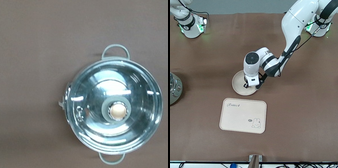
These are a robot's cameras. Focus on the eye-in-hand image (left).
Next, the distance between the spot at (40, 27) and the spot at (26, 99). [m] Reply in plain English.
~0.22 metres
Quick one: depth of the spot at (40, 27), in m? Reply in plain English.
The depth is 0.67 metres.
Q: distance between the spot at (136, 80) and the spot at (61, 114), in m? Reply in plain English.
0.25 metres or so.
